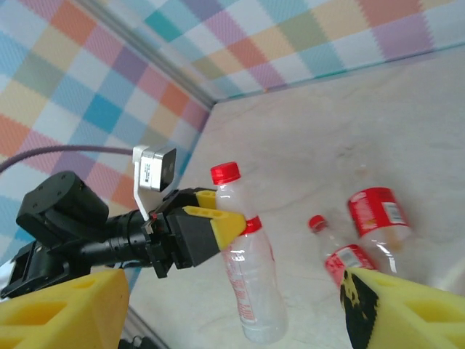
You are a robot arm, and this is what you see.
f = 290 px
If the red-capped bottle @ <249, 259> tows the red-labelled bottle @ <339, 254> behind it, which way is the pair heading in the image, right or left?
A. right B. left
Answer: B
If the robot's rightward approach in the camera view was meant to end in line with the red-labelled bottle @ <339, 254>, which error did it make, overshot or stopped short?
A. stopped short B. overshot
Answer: A
